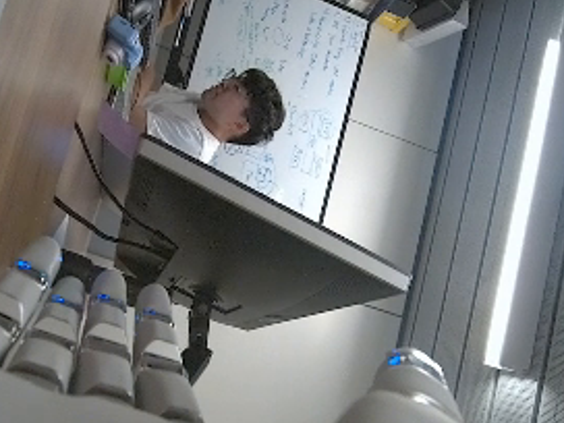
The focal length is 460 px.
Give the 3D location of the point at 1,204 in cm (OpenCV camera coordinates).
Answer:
(-20.5, -0.6, 30.8)

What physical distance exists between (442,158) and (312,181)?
0.95 meters

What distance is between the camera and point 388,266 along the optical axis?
602 millimetres

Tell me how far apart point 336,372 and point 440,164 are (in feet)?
3.98

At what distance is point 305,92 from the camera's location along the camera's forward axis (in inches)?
90.05

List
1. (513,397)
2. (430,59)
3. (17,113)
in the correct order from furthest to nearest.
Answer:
(430,59), (513,397), (17,113)

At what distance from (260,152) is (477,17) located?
1.57 m

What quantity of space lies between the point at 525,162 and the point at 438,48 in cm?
118.6

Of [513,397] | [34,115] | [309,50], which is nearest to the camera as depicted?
[34,115]

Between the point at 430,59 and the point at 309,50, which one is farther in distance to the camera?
the point at 430,59

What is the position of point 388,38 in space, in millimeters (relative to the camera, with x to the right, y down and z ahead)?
(561, -875, 2906)

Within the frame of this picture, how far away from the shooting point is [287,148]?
87.45 inches

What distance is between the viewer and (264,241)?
1.941ft

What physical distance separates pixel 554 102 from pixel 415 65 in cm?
99.7

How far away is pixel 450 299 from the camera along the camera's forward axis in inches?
91.64

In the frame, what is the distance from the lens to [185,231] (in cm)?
61.9

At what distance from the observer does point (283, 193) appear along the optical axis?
2.18m

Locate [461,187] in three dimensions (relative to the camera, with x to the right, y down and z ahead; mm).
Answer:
(872, -88, 2560)

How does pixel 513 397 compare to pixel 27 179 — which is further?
pixel 513 397

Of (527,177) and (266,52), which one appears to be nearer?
(527,177)

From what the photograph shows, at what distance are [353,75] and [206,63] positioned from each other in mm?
698

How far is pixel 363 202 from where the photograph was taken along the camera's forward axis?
2681 mm

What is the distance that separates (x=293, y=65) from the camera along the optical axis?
7.517 ft
